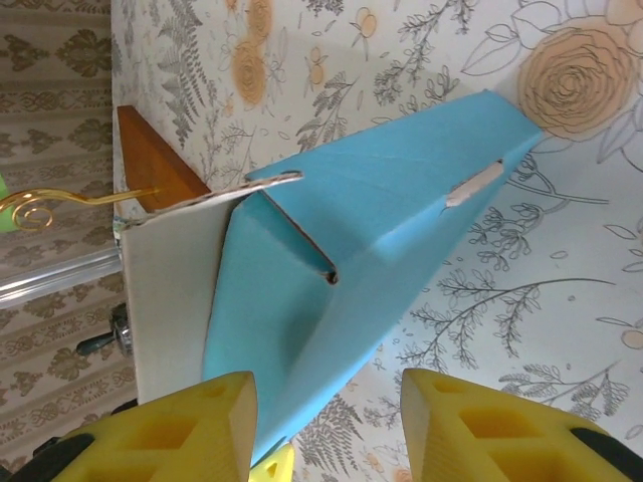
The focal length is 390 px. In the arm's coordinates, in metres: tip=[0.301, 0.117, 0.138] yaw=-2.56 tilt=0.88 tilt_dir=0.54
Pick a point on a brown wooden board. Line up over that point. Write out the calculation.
Brown wooden board: pixel (153, 165)
Where the gripper would land: (552, 246)
Error right in the picture ~ -0.419 m
Error up in the picture ~ -0.025 m (measured parallel to the ground, though from here the point appears above the landing spot)
Picture right, in the arm's axes = (cos(yaw), sin(yaw)) = (cos(-2.56), sin(-2.56)) = (-0.836, -0.549)
Picture up, in the arm's axes = (-sin(yaw), cos(yaw)) = (0.549, -0.836)
Move = error right * picture right + error up * picture up = -0.419 * (-0.836, -0.549) + (-0.025) * (0.549, -0.836) = (0.337, 0.251) m
New position = tip + move = (0.301, 0.117) + (0.337, 0.251) = (0.638, 0.368) m
Distance to move = sqrt(0.337**2 + 0.251**2) = 0.420 m
Lined up before moving (within 0.02 m)? 0.420 >= 0.02, so no
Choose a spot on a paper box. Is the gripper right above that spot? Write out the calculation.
Paper box: pixel (332, 251)
Where the gripper would land: (552, 246)
Error right in the picture ~ -0.002 m
Error up in the picture ~ 0.036 m
Picture right, in the arm's axes = (cos(yaw), sin(yaw)) = (cos(-2.56), sin(-2.56)) = (-0.836, -0.549)
Picture up, in the arm's axes = (-sin(yaw), cos(yaw)) = (0.549, -0.836)
Move = error right * picture right + error up * picture up = -0.002 * (-0.836, -0.549) + 0.036 * (0.549, -0.836) = (0.021, -0.029) m
New position = tip + move = (0.301, 0.117) + (0.021, -0.029) = (0.322, 0.088) m
Distance to move = sqrt(0.021**2 + (-0.029)**2) = 0.036 m
Lined up (within 0.02 m)? 0.036 >= 0.02, so no
